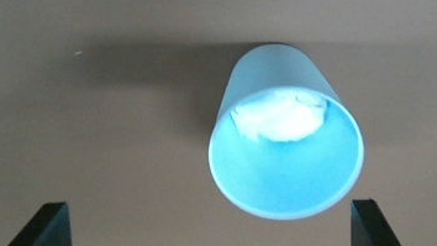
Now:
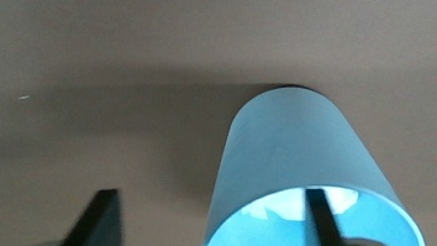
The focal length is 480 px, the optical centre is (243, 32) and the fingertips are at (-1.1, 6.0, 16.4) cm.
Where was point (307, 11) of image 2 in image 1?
out of view
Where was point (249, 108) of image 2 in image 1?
[244, 58]
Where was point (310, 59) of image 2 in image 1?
[290, 24]
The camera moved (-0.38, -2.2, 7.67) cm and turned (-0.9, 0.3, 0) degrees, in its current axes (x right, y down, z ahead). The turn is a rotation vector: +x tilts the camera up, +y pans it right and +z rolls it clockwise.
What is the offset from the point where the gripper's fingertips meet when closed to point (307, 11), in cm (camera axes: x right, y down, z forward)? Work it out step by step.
In image 1: out of view, so can't triangulate
Depth ≈ 20.7 cm
Right of the camera = (x - centre x) × depth / focal length = (307 - 243) × 20.7 / 480 = 2.8 cm
Down from the camera = (y - centre y) × depth / focal length = (11 - 32) × 20.7 / 480 = -0.9 cm
Offset = (right, down, depth) - fingertips = (2.8, -0.9, 20.7) - (-1.1, 6.0, 16.4) = (3.9, -6.9, 4.3) cm
Would closing now pinch that exact spot? no
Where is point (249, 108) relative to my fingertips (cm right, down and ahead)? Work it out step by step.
In image 1: (244, 58)
Lens distortion: small
With the camera's turn undone = (244, 58) rotated by (0.9, -0.3, 0) degrees = (241, 50)
Parallax in y = 50 - 108 = -58 px
Pixels from centre = 50 - 32 = 18 px
Depth = (focal length × move down - pixels from centre × move ahead) / parallax = (480 × (-2.2) - 18 × 7.67) / (-58) = (-1056 - 138.06) / (-58) = -1194.06 / (-58) = 20.6 cm
Right of the camera = (x - centre x) × depth / focal length = (249 - 243) × 20.6 / 480 = 0.3 cm
Down from the camera = (y - centre y) × depth / focal length = (108 - 32) × 20.6 / 480 = 3.3 cm
Offset = (right, down, depth) - fingertips = (0.3, 3.3, 20.6) - (-1.1, 6.0, 16.4) = (1.4, -2.7, 4.2) cm
Would closing now pinch that exact spot? no
